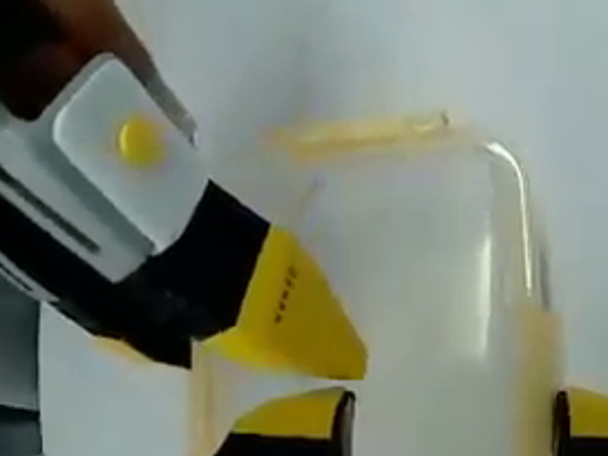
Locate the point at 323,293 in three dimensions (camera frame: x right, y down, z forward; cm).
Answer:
(0.4, 1.4, 10.2)

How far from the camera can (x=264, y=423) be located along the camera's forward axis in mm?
93

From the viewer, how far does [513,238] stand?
18.8 cm

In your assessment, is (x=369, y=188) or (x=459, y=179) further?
(x=369, y=188)

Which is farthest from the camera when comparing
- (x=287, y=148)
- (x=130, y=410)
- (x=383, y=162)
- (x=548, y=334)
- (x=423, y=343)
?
(x=130, y=410)

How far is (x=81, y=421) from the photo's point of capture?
0.984 ft

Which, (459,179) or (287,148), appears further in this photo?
(287,148)

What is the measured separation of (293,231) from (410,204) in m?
0.062

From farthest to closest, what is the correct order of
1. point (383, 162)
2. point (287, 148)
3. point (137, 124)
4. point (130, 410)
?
point (130, 410)
point (287, 148)
point (383, 162)
point (137, 124)

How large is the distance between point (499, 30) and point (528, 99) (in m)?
0.043

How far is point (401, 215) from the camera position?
214 mm

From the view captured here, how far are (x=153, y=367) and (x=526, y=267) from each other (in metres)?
0.218

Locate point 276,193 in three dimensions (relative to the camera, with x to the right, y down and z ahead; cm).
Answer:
(-1.5, -1.8, 25.0)

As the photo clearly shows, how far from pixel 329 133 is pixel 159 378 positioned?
0.176 meters

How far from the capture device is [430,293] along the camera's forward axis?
20.1cm

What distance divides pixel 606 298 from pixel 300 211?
5.94 inches

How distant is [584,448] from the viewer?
0.235 feet

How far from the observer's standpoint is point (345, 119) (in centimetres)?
23.9

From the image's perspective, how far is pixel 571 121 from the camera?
183 millimetres

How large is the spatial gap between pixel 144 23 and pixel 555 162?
0.332m

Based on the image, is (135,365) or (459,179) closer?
(459,179)

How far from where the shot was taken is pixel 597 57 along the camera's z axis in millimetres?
180

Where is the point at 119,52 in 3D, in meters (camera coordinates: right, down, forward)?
(-0.037, -0.031, 0.081)
